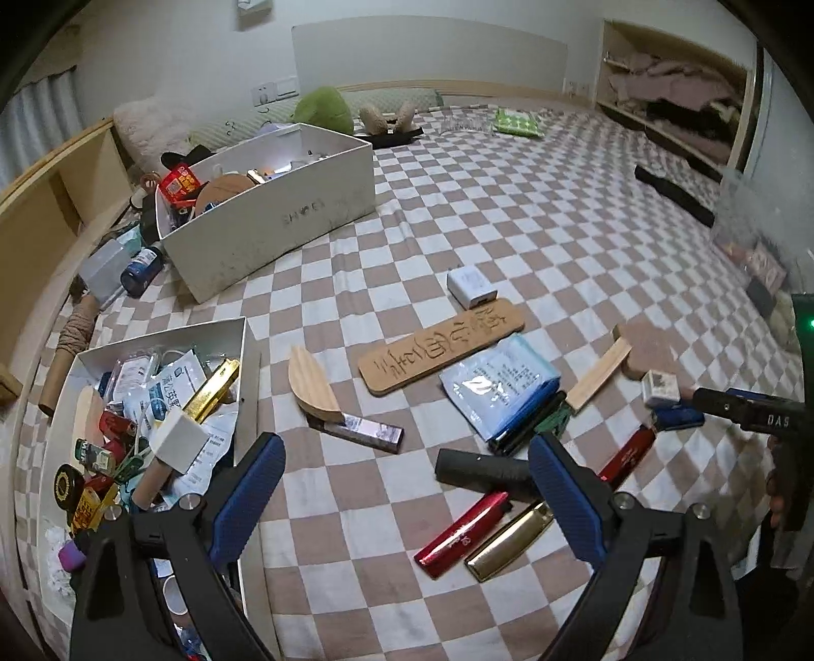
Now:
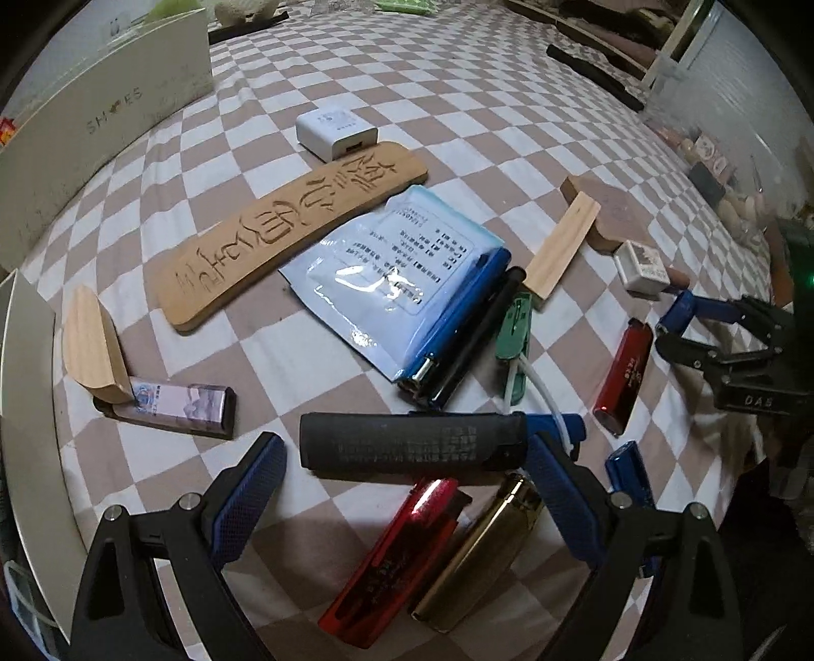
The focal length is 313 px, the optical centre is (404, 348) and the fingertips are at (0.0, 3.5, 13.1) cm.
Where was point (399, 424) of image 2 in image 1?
[485, 459]
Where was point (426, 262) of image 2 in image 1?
[513, 383]
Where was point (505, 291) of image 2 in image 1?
[552, 403]
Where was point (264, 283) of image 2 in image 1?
[426, 379]
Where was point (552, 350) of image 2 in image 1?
[577, 439]
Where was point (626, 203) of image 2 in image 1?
[661, 339]
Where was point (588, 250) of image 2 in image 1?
[620, 378]
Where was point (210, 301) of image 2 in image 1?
[396, 383]
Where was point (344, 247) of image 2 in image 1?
[472, 369]
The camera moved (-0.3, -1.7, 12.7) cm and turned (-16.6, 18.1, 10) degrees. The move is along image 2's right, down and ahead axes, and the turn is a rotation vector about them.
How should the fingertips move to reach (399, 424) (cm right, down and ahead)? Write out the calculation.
Match in image 1: (485, 459)
Lens distortion: too large to triangulate
Estimated depth ≈ 10.4 cm
Right of the camera = (x - centre x) × depth / focal length = (399 - 404) × 10.4 / 313 = -0.2 cm
Down from the camera = (y - centre y) × depth / focal length = (424 - 348) × 10.4 / 313 = 2.5 cm
From the fingertips = (right, down, depth) - fingertips = (-0.2, 2.5, 10.4) - (0.0, 3.5, 13.1) = (-0.2, -1.0, -2.7) cm
Between the fingers? maybe
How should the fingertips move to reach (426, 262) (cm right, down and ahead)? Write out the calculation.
Match in image 1: (513, 383)
Lens distortion: too large to triangulate
Estimated depth ≈ 13.6 cm
Right of the camera ≈ 1.0 cm
Down from the camera ≈ -3.9 cm
From the fingertips = (right, down, depth) - fingertips = (1.0, -3.9, 13.6) - (0.0, 3.5, 13.1) = (1.0, -7.4, 0.5) cm
Between the fingers? no
